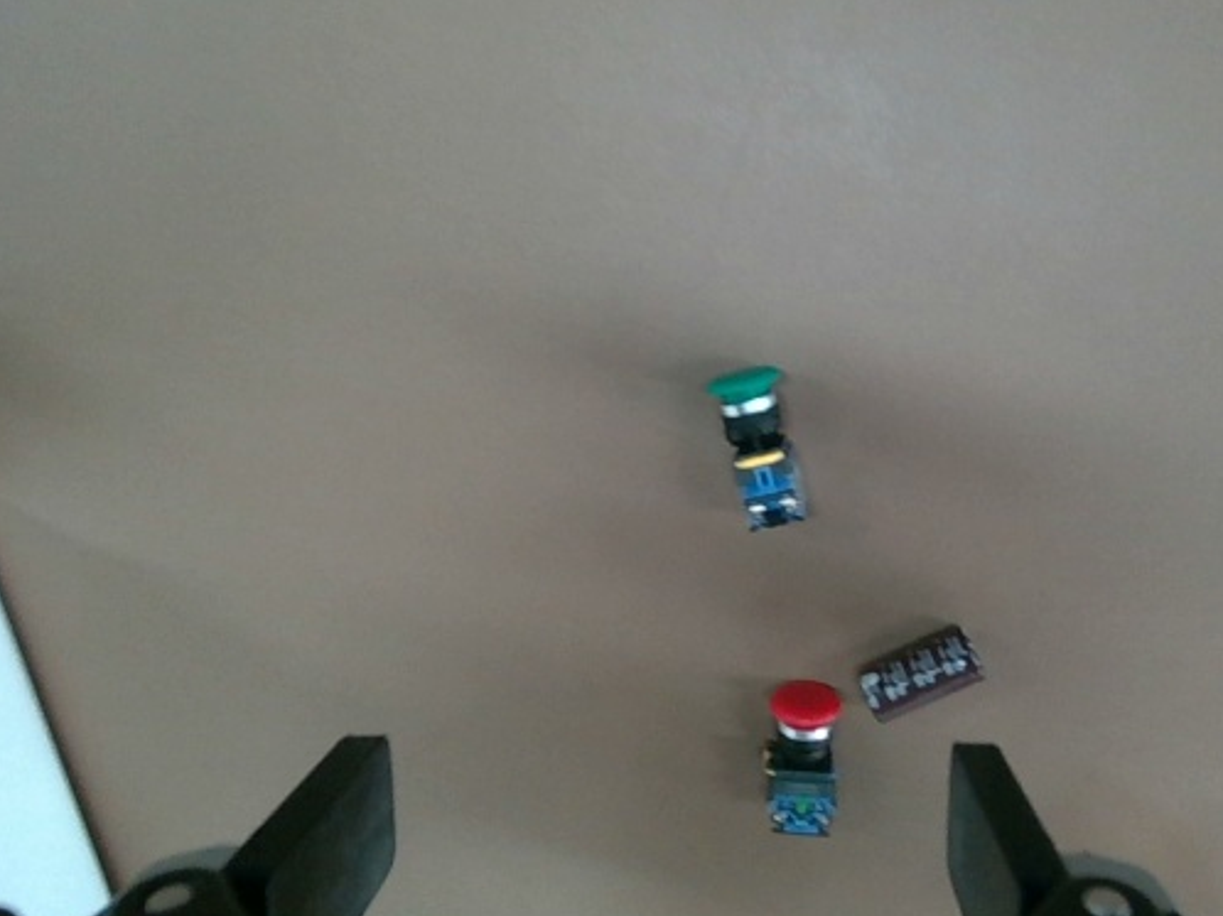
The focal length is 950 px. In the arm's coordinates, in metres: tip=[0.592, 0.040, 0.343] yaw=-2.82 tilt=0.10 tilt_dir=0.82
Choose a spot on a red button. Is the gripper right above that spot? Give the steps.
Red button: pixel (804, 706)
Spot straight below the gripper: (771, 436)
Error right in the picture ≈ 0.016 m
Error up in the picture ≈ -0.146 m
Picture right, in the arm's axes = (cos(yaw), sin(yaw)) = (cos(-2.82), sin(-2.82)) = (-0.949, -0.316)
Picture up, in the arm's axes = (-sin(yaw), cos(yaw)) = (0.316, -0.949)
Move = error right · picture right + error up · picture up = 0.016 · (-0.949, -0.316) + (-0.146) · (0.316, -0.949) = (-0.061, 0.133) m
Target = tip + move = (0.592, 0.040) + (-0.061, 0.133) = (0.531, 0.173) m
Distance to move = √((-0.061)² + 0.133²) = 0.146 m
Lined up (within 0.02 m)? 0.146 ≥ 0.02, so no
